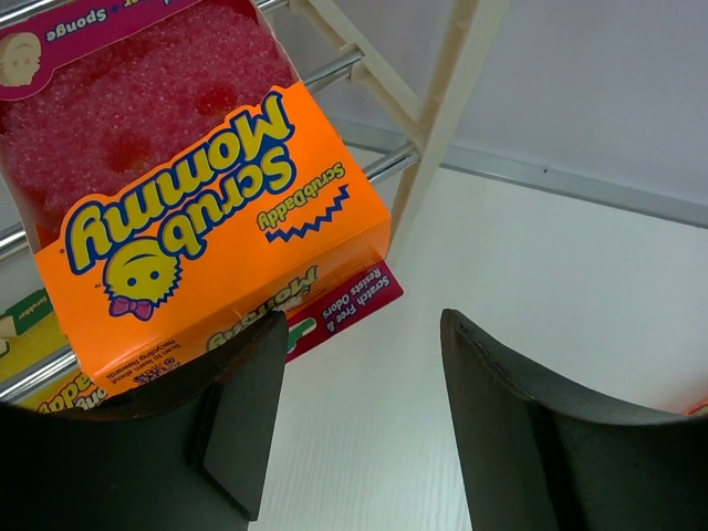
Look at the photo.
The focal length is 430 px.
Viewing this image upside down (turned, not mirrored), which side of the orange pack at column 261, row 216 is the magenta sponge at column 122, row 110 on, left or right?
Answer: Right
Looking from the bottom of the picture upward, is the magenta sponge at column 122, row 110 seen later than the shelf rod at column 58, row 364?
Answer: Yes
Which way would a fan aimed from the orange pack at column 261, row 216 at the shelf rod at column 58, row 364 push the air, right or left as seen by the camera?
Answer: Left
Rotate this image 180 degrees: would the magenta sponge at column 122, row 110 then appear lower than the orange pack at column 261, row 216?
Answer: Yes
